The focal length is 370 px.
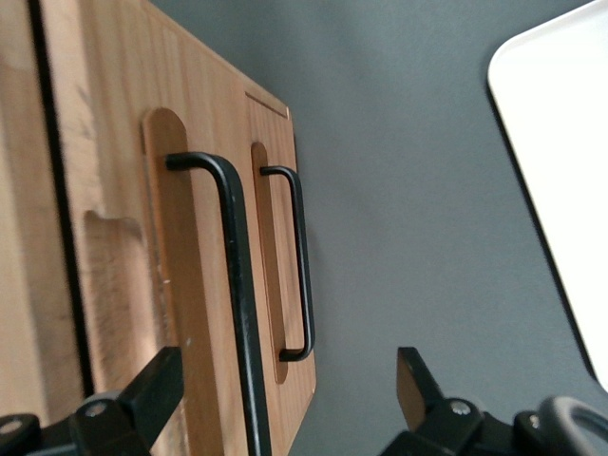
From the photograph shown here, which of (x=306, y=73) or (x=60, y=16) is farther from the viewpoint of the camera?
(x=306, y=73)

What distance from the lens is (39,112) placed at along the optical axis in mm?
135

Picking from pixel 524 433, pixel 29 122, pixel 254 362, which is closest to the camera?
pixel 524 433

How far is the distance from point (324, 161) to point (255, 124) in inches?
5.33

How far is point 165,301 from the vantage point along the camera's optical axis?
6.55 inches

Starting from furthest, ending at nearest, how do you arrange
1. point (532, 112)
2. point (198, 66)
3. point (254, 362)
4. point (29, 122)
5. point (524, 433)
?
point (532, 112)
point (198, 66)
point (254, 362)
point (29, 122)
point (524, 433)

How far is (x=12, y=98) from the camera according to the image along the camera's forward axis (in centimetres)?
12.7

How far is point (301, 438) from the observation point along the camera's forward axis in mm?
468

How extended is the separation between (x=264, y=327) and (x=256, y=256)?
0.181 ft

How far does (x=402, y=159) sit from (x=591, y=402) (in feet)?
1.055

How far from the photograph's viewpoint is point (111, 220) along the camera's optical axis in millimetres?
150

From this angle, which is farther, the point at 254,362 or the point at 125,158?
the point at 254,362

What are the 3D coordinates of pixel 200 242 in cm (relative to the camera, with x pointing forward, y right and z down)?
(20.2, -5.9, 0.8)

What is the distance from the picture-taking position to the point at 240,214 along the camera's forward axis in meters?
0.183

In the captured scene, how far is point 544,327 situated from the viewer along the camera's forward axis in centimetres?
38.1

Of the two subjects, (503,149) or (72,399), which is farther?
(503,149)

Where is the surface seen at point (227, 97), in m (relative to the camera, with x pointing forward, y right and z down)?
(0.256, -0.057, -0.092)

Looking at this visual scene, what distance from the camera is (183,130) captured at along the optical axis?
0.197m

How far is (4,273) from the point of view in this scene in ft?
0.413

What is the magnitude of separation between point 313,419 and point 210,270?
34.1cm

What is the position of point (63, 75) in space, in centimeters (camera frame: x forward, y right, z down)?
(13.7, -9.3, -5.8)

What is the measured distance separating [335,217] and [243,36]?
0.242m
